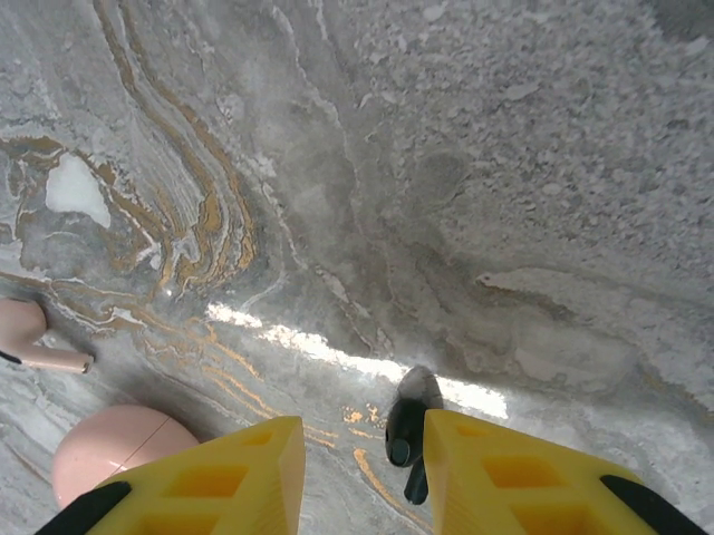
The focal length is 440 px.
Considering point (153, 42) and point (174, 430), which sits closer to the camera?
point (153, 42)

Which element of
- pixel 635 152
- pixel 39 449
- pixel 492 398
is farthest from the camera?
pixel 39 449

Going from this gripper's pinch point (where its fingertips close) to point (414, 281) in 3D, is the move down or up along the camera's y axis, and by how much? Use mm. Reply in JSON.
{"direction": "up", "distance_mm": 32}

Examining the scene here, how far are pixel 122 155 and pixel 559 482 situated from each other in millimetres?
119

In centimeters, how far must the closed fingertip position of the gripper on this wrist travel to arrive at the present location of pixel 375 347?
2.2

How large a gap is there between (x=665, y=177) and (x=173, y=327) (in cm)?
12.4

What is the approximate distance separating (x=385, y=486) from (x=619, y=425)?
2.46 inches

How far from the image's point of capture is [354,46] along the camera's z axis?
0.296 feet

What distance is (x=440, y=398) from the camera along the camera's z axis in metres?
0.109

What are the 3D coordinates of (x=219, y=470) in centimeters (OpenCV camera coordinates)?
(-2.3, 3.3, 7.1)

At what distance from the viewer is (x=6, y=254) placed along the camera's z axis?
13.1cm

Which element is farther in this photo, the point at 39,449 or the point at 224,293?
the point at 39,449

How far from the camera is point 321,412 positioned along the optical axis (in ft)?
0.392

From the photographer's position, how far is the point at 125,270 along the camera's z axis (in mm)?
122

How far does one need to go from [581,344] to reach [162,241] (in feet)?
0.351

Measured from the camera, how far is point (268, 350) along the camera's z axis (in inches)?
4.64

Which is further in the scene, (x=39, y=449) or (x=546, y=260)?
(x=39, y=449)

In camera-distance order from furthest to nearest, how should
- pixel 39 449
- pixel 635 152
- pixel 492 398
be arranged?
1. pixel 39 449
2. pixel 492 398
3. pixel 635 152

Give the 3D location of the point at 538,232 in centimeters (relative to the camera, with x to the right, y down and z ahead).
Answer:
(3.8, -0.7, 9.2)

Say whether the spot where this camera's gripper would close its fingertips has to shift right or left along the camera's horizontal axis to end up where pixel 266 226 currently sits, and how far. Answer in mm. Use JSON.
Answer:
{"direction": "left", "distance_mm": 24}

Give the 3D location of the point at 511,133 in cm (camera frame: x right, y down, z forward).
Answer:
(3.1, -2.7, 8.8)

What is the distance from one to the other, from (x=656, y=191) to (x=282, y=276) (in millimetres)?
83

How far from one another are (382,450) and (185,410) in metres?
0.061

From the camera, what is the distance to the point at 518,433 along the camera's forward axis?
3.06 inches

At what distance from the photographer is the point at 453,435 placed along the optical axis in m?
0.078

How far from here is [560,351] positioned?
0.098m

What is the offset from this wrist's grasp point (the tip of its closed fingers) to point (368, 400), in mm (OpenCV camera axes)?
(2, 0, 21)
